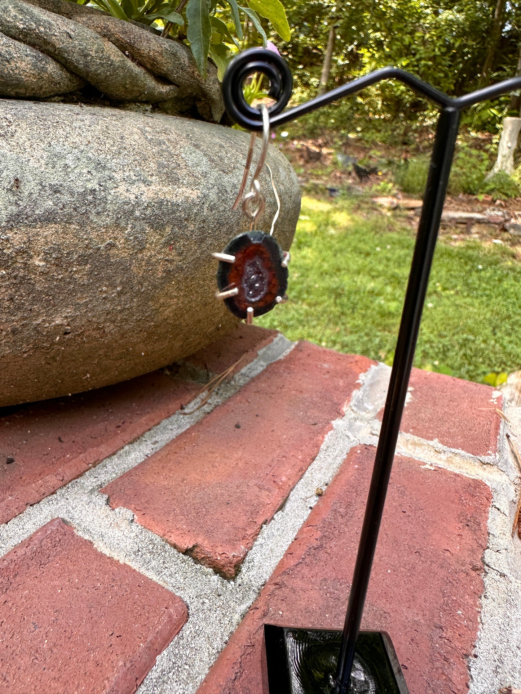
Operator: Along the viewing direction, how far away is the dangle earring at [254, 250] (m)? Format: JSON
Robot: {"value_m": 0.142}
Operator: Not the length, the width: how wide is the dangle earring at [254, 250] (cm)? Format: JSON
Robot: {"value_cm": 1.5}
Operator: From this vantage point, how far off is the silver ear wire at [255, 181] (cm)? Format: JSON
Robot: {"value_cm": 13.6}
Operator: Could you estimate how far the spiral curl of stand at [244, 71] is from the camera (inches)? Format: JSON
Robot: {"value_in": 4.9}
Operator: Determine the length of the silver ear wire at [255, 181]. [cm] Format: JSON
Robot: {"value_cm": 2.4}
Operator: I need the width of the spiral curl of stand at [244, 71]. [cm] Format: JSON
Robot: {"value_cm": 1.3}
